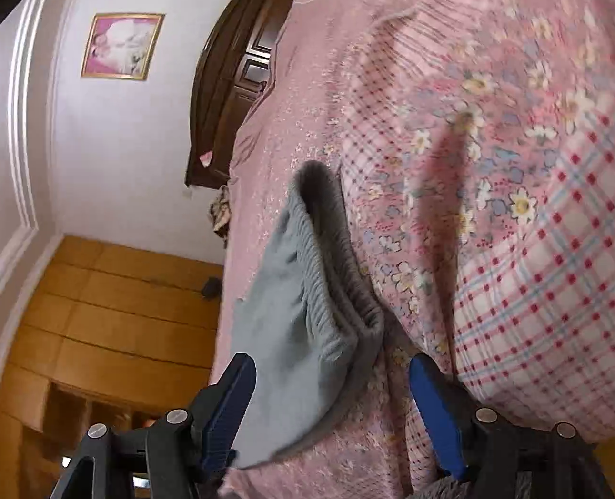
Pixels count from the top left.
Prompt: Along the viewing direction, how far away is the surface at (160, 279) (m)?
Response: ~2.780 m.

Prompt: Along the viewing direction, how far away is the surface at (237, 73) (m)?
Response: ~2.094 m.

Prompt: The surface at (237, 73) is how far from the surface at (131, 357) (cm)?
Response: ~253.7 cm.

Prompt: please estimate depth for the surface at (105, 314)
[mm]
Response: ~2227 mm.

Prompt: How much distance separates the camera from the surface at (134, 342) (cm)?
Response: ~217.7 cm.

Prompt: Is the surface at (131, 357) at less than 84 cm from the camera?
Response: No.

